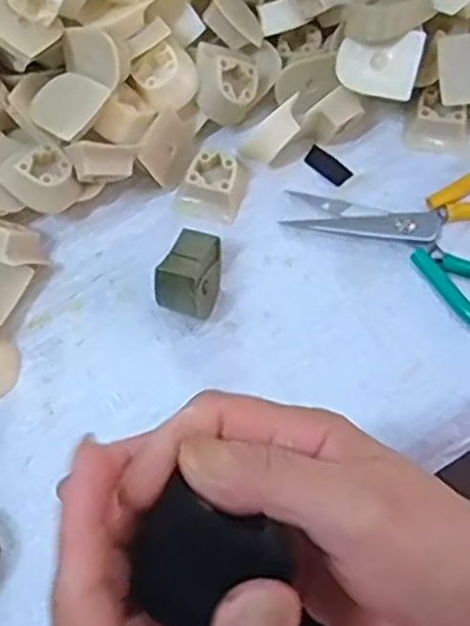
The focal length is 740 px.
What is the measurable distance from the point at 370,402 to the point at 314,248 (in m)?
0.10

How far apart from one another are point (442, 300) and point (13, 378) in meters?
0.26

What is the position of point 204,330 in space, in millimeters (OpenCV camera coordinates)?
(-19, 10, 451)

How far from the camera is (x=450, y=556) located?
22.8cm

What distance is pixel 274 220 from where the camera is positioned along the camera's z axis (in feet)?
1.56

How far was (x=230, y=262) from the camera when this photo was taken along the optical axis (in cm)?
46.6

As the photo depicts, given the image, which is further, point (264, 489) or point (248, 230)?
point (248, 230)

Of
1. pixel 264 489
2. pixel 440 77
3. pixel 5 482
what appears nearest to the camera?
pixel 264 489

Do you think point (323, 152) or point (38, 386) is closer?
point (38, 386)

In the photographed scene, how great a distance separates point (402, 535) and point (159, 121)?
0.32 m

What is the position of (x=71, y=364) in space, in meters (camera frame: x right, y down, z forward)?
(-0.099, 0.030, 0.445)

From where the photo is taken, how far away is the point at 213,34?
48.0 centimetres

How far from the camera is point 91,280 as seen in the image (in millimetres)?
465

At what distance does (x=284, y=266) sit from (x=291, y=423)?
0.22 m

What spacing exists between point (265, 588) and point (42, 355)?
27.4 centimetres

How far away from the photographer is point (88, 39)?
44.6 centimetres

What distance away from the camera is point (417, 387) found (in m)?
0.43

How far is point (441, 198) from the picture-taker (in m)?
0.47

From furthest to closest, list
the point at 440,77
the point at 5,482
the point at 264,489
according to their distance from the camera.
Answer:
1. the point at 440,77
2. the point at 5,482
3. the point at 264,489

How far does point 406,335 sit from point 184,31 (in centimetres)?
24.4

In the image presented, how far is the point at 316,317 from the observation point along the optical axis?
1.479 feet

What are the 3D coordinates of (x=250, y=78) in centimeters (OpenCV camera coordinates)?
(1.0, -15.3, 47.7)

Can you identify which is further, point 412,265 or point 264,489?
point 412,265
